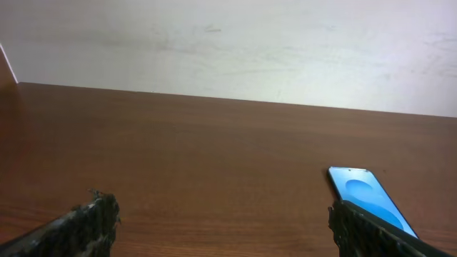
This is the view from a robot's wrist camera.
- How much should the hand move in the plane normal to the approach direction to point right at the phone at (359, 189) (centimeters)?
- right 19.9 cm, down 16.5 cm
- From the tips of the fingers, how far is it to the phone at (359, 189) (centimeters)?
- approx. 33.0 cm
